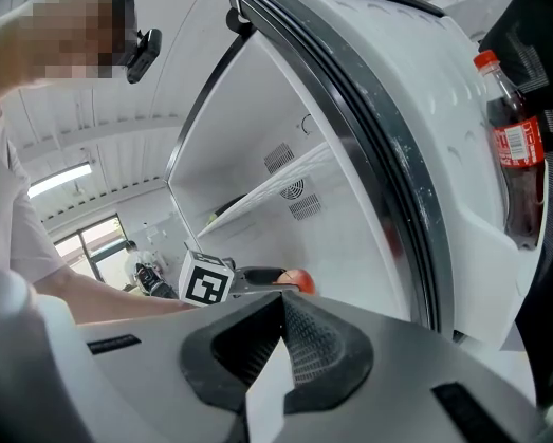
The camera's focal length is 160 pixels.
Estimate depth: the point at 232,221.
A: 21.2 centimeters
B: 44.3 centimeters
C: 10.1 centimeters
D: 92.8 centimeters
B: 44.3 centimeters
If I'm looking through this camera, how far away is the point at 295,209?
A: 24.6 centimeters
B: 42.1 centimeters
B: 42.1 centimeters
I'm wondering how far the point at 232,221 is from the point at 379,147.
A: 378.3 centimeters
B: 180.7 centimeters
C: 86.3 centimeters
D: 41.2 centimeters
D: 41.2 centimeters
